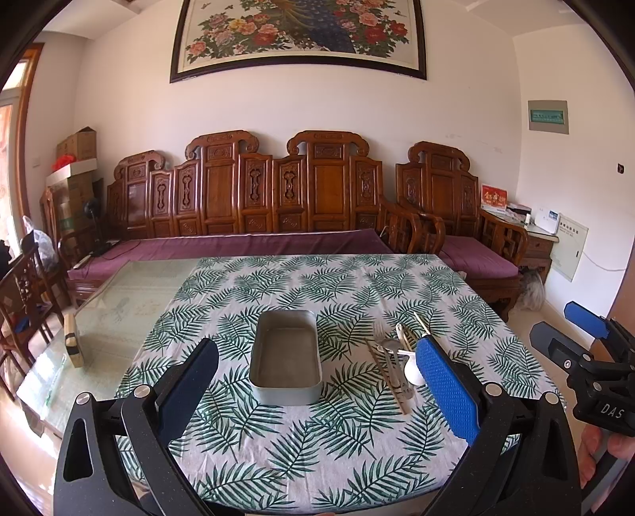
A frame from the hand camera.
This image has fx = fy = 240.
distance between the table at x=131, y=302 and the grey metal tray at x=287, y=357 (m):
0.6
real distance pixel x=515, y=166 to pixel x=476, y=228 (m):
0.8
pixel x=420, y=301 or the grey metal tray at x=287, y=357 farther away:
pixel x=420, y=301
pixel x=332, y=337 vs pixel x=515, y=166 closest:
pixel x=332, y=337
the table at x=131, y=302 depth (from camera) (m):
0.6
